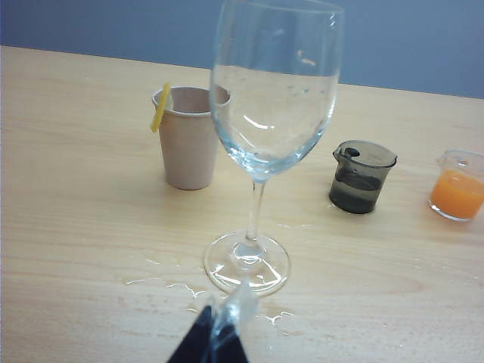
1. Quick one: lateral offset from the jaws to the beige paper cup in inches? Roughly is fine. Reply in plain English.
The left/right gap between the gripper fingers and the beige paper cup measures 2 inches to the left.
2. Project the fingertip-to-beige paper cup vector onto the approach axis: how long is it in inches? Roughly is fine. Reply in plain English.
Ignoring sideways offset, the beige paper cup is ahead of the fingertips along the tool axis by 10 inches.
